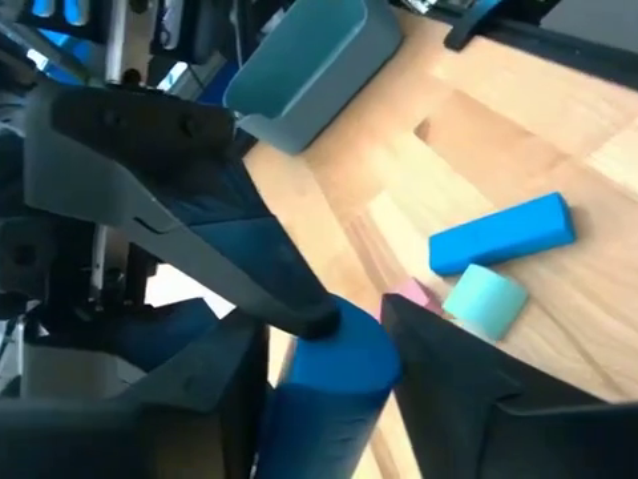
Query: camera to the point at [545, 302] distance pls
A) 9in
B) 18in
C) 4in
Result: A) 9in
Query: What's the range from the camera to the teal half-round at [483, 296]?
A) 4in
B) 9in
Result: B) 9in
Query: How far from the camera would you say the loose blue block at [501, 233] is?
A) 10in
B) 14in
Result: A) 10in
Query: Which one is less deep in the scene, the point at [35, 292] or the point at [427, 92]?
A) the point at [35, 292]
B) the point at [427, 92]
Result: A) the point at [35, 292]
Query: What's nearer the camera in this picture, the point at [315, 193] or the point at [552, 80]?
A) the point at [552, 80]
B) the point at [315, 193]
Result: A) the point at [552, 80]
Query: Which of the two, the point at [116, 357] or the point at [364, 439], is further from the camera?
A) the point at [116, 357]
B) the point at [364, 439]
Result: A) the point at [116, 357]
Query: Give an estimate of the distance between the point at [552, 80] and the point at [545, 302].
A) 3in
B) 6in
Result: B) 6in
